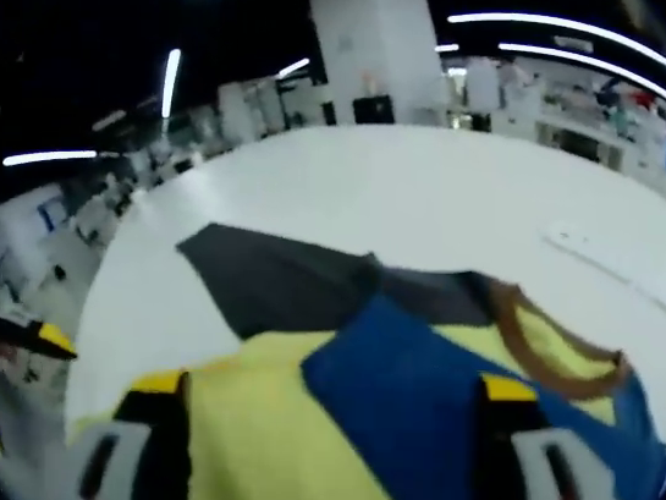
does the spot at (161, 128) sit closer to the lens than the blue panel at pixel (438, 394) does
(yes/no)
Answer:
No
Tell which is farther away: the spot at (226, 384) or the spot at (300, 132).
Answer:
The spot at (300, 132)
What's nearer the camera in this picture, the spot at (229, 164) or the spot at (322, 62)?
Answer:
The spot at (229, 164)
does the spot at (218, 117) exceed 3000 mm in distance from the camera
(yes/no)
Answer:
Yes
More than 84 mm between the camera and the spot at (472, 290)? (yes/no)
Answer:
Yes
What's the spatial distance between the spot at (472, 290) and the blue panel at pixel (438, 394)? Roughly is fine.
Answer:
99 mm
